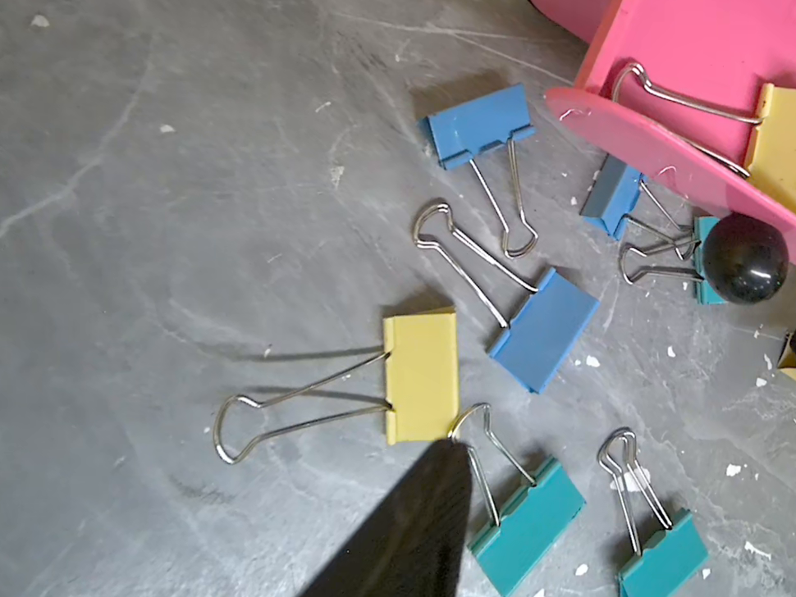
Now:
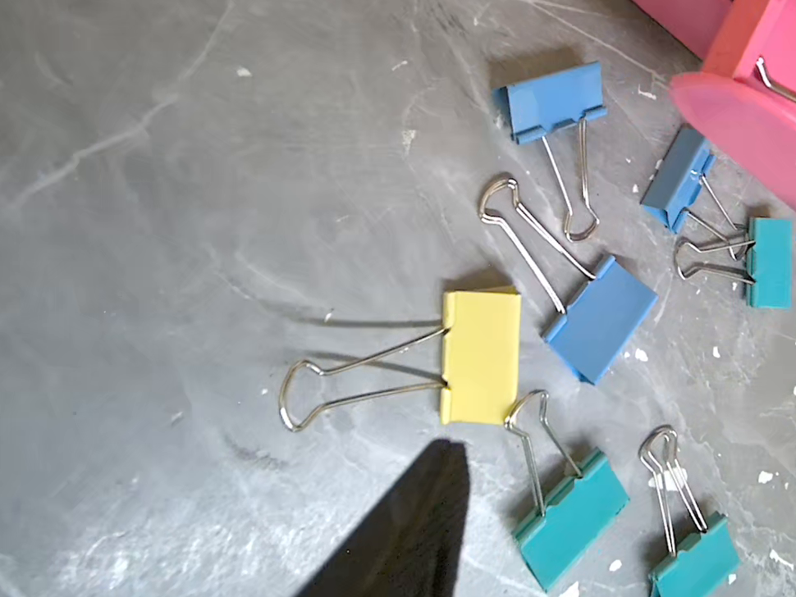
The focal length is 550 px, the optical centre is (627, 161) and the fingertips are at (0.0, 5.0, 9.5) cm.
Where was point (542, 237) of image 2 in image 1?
[480, 256]
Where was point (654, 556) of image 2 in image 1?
[620, 557]
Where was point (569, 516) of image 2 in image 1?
[524, 524]
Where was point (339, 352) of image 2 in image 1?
[279, 385]
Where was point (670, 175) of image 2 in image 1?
[606, 184]
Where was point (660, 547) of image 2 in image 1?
[625, 547]
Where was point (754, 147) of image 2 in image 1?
[632, 152]
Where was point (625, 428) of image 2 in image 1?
[581, 434]
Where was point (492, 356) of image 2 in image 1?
[433, 375]
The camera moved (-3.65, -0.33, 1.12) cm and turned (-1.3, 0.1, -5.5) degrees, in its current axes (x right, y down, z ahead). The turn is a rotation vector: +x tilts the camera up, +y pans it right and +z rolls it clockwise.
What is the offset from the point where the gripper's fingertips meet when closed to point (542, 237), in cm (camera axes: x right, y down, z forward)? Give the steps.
In image 1: (480, 256)
Lens distortion: small
Without the rotation = (480, 256) rotated by (1.3, -0.1, 5.5) degrees = (472, 229)
Disparity in x = 472 − 542 = -70 px
Pixels from centre = 472 − 627 = -155 px
Depth = (focal length × move right − pixels from centre × move ahead) ÷ disparity = (550 × (-3.65) − (-155) × 1.12) ÷ (-70) = (-2007.5 − (-173.6)) ÷ (-70) = -1833.9 ÷ (-70) = 26.2 cm
Right of the camera ≈ -4.0 cm
Down from the camera ≈ 3.4 cm
Offset = (right, down, depth) − fingertips = (-4.0, 3.4, 26.2) − (0.0, 5.0, 9.5) = (-4.0, -1.6, 16.7) cm
Between the fingers? no
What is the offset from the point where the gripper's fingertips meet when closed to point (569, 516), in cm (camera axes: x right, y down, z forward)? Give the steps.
In image 1: (524, 524)
Lens distortion: small
Without the rotation = (524, 524) rotated by (1.3, -0.1, 5.5) degrees = (491, 495)
Disparity in x = 491 − 569 = -78 px
Pixels from centre = 491 − 627 = -136 px
Depth = (focal length × move right − pixels from centre × move ahead) ÷ disparity = (550 × (-3.65) − (-136) × 1.12) ÷ (-78) = (-2007.5 − (-152.32)) ÷ (-78) = -1855.18 ÷ (-78) = 23.8 cm
Right of the camera ≈ -2.5 cm
Down from the camera ≈ 14.4 cm
Offset = (right, down, depth) − fingertips = (-2.5, 14.4, 23.8) − (0.0, 5.0, 9.5) = (-2.5, 9.4, 14.3) cm
Between the fingers? no
